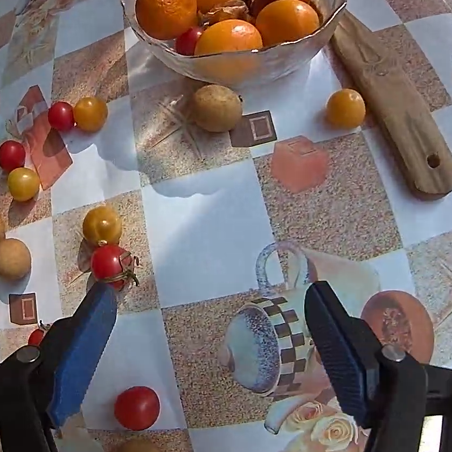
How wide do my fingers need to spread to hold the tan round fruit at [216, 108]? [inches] 1.0
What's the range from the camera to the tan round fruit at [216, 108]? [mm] 159
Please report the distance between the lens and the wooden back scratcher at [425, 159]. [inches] 5.6
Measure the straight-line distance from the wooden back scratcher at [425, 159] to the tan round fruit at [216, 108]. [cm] 11.1
